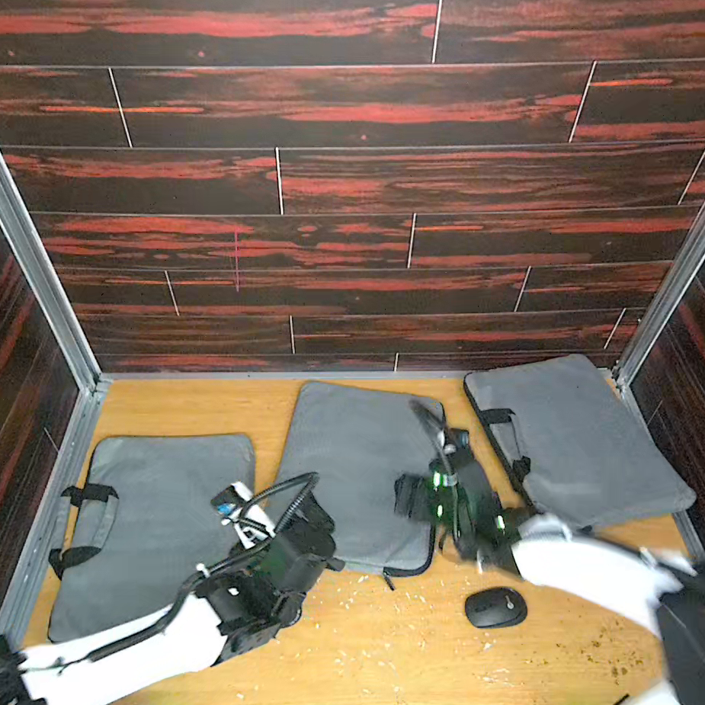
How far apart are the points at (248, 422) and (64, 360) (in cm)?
42.0
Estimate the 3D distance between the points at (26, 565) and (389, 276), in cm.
83.5
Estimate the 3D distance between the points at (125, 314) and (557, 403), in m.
0.893
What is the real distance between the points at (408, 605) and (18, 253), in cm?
90.4
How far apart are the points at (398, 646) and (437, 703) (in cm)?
9.5
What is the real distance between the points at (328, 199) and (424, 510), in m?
0.524
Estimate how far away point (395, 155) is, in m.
0.887
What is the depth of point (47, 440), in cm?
110.2
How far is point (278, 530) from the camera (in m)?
0.614
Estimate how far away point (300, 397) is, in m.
1.150
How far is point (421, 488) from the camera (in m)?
0.799
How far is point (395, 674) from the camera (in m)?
0.834
